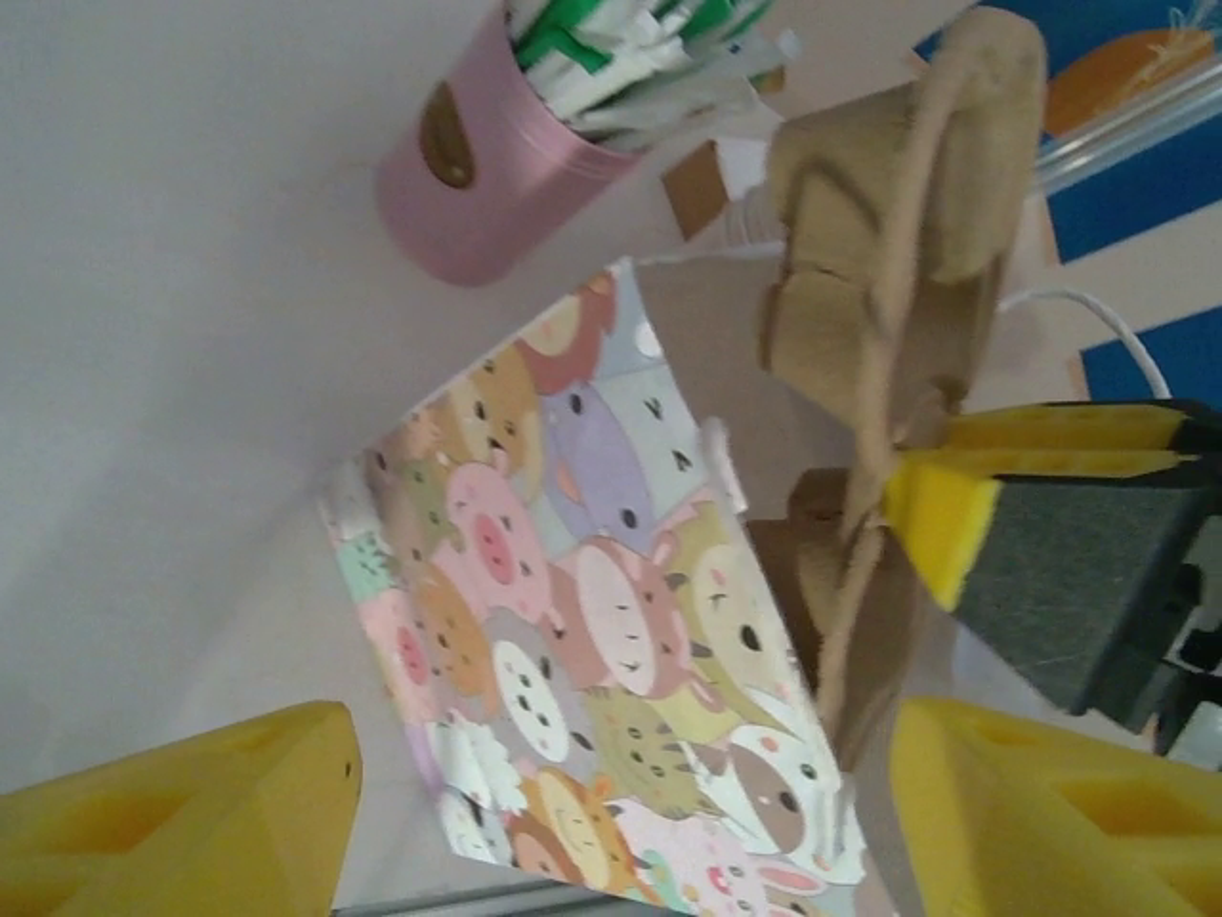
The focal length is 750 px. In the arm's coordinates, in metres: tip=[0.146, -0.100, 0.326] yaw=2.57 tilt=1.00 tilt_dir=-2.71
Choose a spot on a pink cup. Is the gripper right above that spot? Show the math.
Pink cup: pixel (485, 176)
Going straight down, the gripper lands at: (163, 733)
Gap right in the image ~ 0.087 m
Gap up in the image ~ 0.276 m
Image right, in the arm's axes = (cos(yaw), sin(yaw)) = (cos(2.57), sin(2.57)) = (-0.841, 0.541)
Image up, in the arm's axes = (-sin(yaw), cos(yaw)) = (-0.541, -0.841)
Move = gap right * image right + gap up * image up = 0.087 * (-0.841, 0.541) + 0.276 * (-0.541, -0.841) = (-0.222, -0.185) m
Target = tip + move = (0.146, -0.100) + (-0.222, -0.185) = (-0.076, -0.285) m
Length of the move = sqrt((-0.222)**2 + (-0.185)**2) = 0.289 m
Lined up (within 0.02 m)? 0.289 >= 0.02, so no
